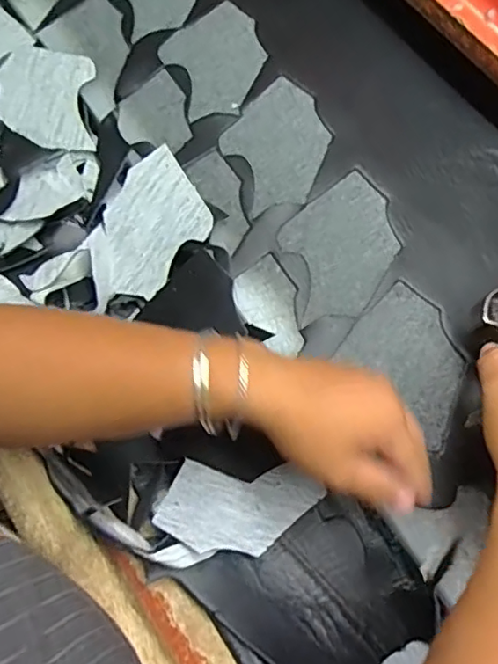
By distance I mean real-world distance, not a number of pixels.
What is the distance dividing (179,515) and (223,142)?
32.5 cm

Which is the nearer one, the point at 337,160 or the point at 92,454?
the point at 92,454

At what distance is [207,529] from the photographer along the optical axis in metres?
0.418

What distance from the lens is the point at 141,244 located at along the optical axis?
1.655 feet

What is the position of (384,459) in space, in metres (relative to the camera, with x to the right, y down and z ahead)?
(0.084, 0.078, 0.350)

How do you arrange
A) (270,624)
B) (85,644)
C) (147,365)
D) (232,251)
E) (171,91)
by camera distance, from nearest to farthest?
(85,644) < (147,365) < (270,624) < (232,251) < (171,91)

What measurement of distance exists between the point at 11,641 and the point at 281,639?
9.24 inches

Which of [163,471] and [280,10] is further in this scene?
[280,10]

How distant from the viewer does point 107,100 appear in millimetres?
539

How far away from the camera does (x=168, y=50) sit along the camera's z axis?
1.815 ft

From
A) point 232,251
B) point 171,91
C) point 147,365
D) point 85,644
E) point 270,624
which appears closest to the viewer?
point 85,644

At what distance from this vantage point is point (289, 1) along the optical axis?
0.579 metres

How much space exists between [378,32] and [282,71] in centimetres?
10.5

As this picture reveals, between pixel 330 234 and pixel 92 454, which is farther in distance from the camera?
pixel 330 234

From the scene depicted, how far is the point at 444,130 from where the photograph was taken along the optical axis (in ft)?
1.707

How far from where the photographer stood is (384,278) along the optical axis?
47.8cm

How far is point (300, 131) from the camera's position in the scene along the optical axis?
1.729 feet

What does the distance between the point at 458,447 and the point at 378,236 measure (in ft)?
0.610

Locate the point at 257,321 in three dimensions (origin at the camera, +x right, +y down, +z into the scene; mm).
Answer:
(7, -9, 468)

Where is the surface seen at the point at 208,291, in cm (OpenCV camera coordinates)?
(-3.3, -3.4, 47.8)

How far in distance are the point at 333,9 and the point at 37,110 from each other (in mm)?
311

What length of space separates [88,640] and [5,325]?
0.583ft

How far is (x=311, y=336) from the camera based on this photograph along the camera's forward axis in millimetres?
460
